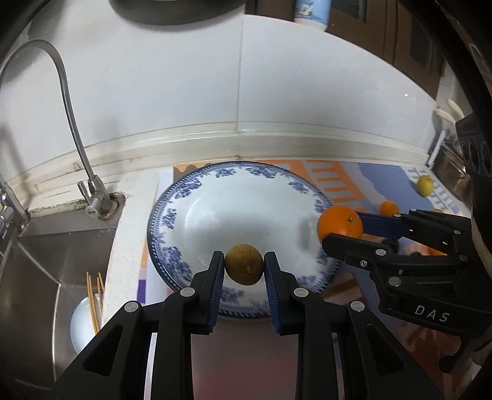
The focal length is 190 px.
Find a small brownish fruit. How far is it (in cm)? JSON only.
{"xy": [243, 258], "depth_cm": 11.5}
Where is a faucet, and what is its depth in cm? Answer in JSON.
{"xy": [101, 204], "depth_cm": 21.2}
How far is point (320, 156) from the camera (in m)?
0.34
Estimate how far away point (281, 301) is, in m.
0.08
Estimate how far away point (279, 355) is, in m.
0.12
